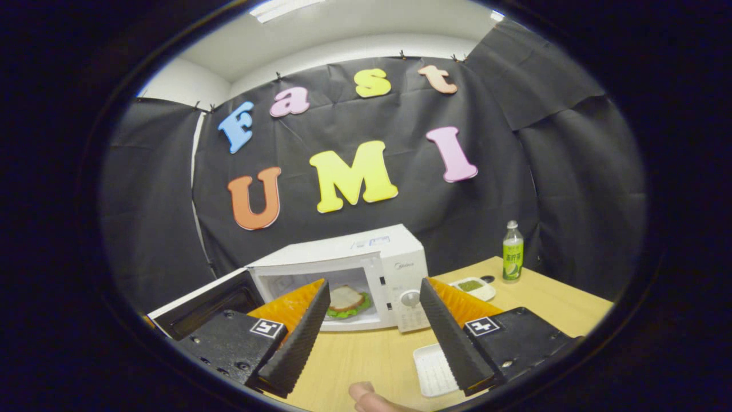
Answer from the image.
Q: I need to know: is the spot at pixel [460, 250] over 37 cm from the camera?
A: Yes.
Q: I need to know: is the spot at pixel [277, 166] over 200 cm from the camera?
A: No.
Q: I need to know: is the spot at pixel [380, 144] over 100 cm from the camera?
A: No.
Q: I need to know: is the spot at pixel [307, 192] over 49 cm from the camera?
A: Yes.
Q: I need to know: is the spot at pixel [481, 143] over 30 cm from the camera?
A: Yes.
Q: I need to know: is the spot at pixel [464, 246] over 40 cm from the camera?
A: Yes.
